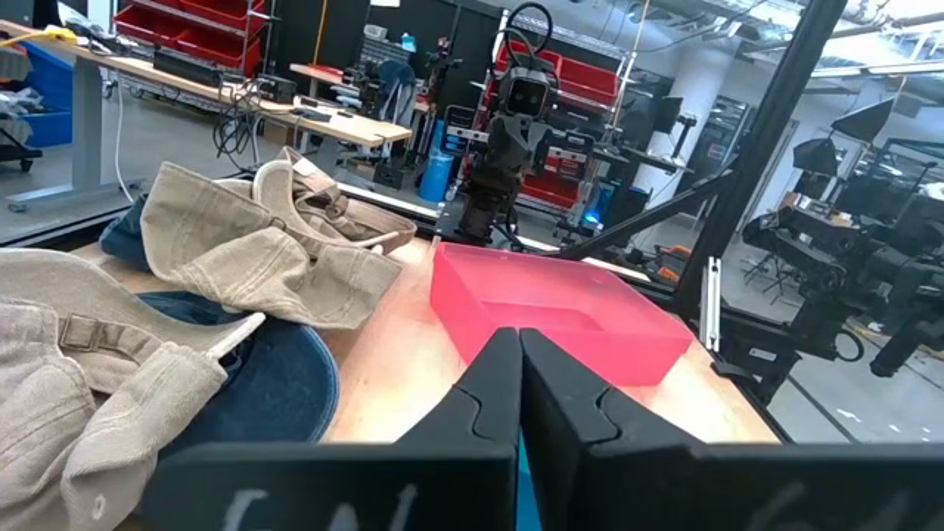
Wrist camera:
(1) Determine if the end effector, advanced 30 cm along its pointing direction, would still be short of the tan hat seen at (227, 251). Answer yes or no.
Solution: No.
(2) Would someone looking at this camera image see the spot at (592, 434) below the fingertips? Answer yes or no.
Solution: Yes.
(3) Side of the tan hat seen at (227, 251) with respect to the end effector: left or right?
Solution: Left.
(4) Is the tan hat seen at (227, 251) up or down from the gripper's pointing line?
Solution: Down.
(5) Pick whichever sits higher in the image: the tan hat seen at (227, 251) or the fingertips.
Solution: The tan hat seen at (227, 251).
